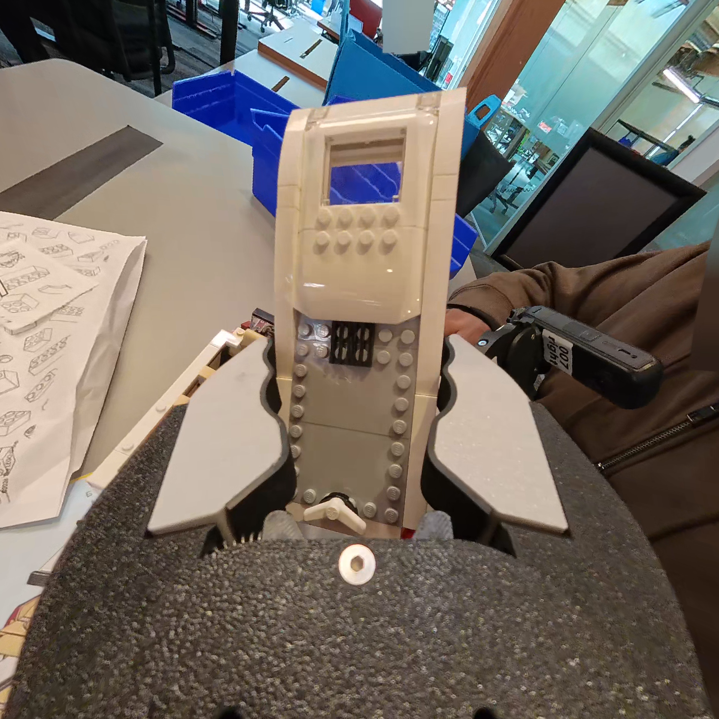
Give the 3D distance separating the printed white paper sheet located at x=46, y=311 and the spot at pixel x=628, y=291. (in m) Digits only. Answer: 0.573
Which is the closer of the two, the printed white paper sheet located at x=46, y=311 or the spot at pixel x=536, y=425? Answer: spot at pixel x=536, y=425
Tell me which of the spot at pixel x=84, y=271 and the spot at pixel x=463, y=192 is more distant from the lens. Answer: spot at pixel x=463, y=192
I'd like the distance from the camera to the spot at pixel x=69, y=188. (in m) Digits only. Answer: 0.318
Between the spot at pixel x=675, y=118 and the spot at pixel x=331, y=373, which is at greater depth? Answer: spot at pixel x=675, y=118
